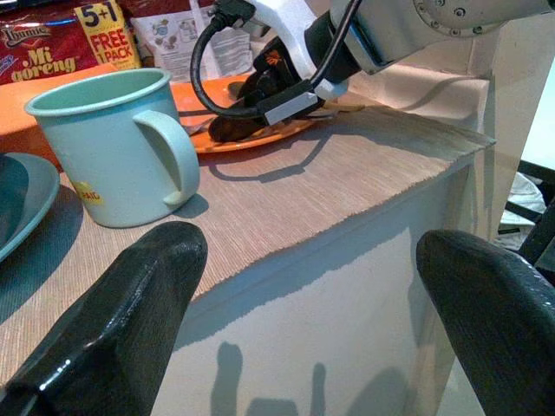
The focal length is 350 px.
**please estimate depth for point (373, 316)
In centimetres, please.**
37.6 centimetres.

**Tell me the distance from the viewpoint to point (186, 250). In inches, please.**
3.3 inches.

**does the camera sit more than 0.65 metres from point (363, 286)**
No.

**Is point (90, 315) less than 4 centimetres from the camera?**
No.

